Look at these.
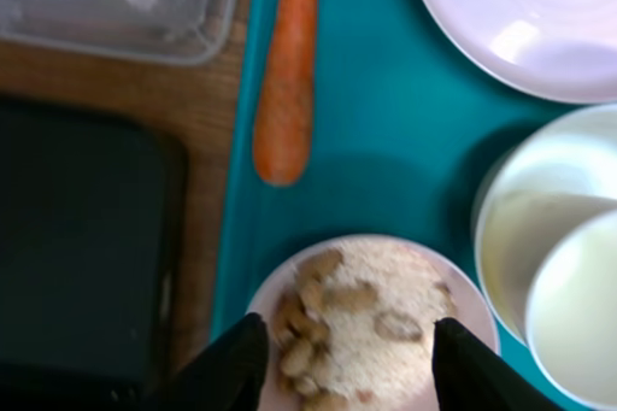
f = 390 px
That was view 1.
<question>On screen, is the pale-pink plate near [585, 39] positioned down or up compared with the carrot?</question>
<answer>up</answer>
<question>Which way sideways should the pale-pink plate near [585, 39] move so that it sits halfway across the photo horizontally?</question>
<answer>left</answer>
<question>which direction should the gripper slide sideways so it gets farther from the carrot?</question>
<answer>right</answer>
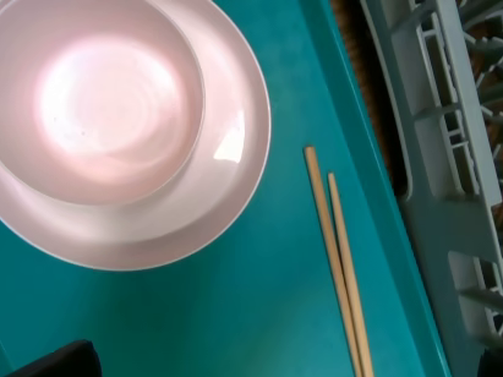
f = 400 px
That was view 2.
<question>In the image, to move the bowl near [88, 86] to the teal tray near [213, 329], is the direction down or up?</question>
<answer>down</answer>
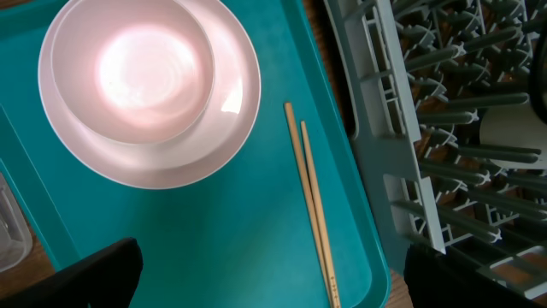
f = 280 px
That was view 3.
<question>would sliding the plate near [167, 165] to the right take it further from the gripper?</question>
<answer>no</answer>
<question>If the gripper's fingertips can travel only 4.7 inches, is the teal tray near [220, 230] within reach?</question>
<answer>no</answer>
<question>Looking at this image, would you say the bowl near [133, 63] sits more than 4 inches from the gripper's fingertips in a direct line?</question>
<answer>yes</answer>
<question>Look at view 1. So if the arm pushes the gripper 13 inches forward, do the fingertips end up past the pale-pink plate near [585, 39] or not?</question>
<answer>yes</answer>
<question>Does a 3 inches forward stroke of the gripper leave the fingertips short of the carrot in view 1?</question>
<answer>yes</answer>
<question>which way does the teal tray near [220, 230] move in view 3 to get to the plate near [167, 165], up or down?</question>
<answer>up</answer>
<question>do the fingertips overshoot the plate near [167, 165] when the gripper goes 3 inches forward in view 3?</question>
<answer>no</answer>
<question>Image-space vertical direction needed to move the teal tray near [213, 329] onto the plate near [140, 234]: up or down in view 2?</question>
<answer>up</answer>
